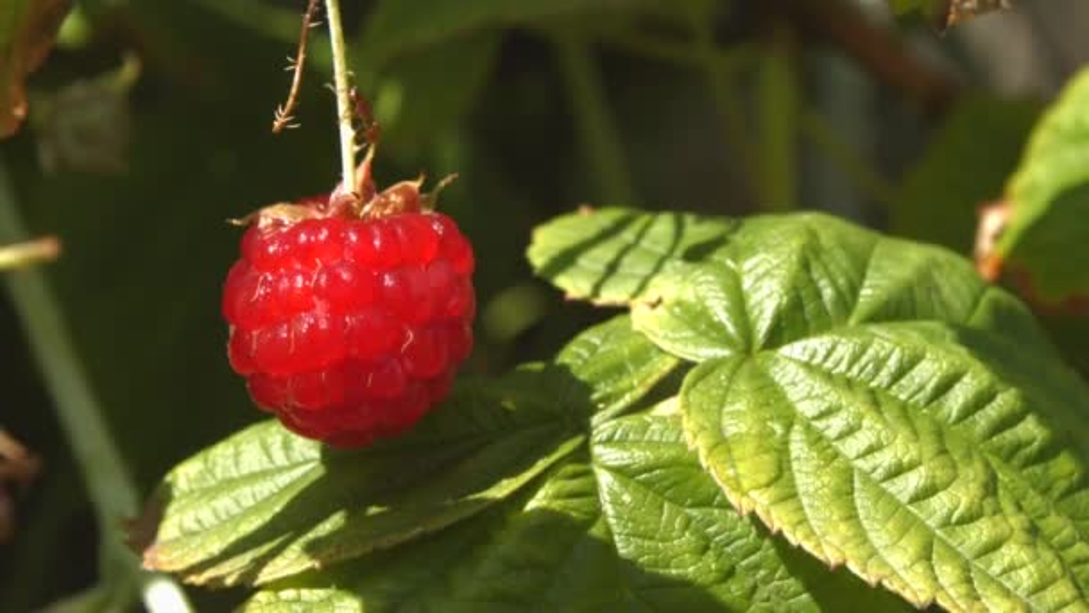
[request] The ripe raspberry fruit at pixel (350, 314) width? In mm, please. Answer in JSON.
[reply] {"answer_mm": 19}
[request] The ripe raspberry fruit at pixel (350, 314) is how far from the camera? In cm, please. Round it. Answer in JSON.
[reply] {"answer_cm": 20}
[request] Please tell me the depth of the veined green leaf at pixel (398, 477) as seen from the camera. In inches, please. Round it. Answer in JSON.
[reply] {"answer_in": 8}
